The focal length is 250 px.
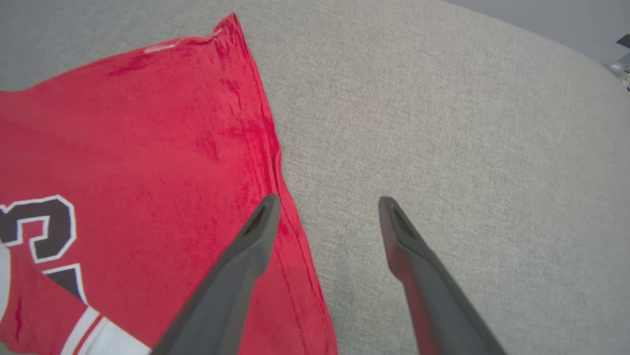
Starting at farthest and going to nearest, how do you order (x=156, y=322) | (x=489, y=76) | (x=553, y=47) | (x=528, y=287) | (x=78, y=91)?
(x=553, y=47)
(x=489, y=76)
(x=78, y=91)
(x=528, y=287)
(x=156, y=322)

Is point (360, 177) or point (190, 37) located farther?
point (190, 37)

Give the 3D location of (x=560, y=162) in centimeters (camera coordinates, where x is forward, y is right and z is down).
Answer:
(22.2, 22.8, -1.4)

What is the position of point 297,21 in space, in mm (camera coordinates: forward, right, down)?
(253, -18, -158)

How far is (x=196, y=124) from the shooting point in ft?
0.682

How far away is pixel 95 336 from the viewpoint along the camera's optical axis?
0.168 m

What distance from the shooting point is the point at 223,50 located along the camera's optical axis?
0.230 meters

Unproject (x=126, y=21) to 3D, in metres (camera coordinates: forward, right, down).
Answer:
(0.240, -0.185, -0.153)

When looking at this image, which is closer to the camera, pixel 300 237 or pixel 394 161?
pixel 300 237

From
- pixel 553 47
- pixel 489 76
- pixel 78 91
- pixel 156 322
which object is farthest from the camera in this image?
pixel 553 47

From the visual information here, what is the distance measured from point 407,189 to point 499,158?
0.310 ft

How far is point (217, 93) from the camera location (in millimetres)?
217

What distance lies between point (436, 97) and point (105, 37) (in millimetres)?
319

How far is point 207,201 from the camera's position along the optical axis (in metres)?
0.190

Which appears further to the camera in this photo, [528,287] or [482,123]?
[482,123]

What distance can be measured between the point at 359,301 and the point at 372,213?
6.5cm

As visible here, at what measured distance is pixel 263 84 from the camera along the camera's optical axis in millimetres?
224

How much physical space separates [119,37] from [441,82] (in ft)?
1.020

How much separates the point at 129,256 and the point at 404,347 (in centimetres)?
20.7

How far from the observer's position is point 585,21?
0.391 meters

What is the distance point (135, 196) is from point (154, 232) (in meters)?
0.032

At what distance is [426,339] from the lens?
6.1cm

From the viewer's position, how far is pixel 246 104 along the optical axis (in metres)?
0.214
